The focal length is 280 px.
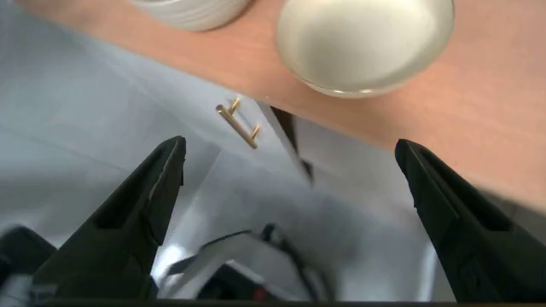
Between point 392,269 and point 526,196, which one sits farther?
point 392,269

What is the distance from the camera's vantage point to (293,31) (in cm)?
26.1

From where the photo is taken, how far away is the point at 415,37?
23.0cm

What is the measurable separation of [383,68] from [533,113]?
103 mm

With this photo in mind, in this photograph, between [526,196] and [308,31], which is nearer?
[526,196]

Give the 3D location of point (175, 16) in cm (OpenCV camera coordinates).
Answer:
(-8.8, -12.4, 25.5)

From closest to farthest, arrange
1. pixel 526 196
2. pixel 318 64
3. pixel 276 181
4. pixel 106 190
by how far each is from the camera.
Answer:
pixel 526 196
pixel 318 64
pixel 106 190
pixel 276 181

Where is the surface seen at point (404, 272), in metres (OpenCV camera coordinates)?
(0.400, 0.359, 0.836)

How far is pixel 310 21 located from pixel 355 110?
10.4 cm

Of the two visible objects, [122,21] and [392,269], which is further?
[392,269]

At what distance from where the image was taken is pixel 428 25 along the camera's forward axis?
23.2 centimetres

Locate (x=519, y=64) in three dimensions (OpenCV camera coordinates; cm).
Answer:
(18.2, -6.5, 20.3)

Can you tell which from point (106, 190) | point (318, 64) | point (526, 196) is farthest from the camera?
point (106, 190)

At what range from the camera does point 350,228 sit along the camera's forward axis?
0.909m

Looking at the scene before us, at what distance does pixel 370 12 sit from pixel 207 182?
939mm

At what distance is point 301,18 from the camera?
10.41 inches

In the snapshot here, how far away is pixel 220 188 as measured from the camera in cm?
107.2

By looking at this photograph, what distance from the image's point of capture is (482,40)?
21.7 centimetres

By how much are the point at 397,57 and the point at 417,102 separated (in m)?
0.044

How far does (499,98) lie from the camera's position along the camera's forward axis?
7.75 inches

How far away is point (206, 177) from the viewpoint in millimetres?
1097

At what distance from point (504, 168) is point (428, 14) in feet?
0.458

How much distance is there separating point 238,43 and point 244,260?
63.2 cm
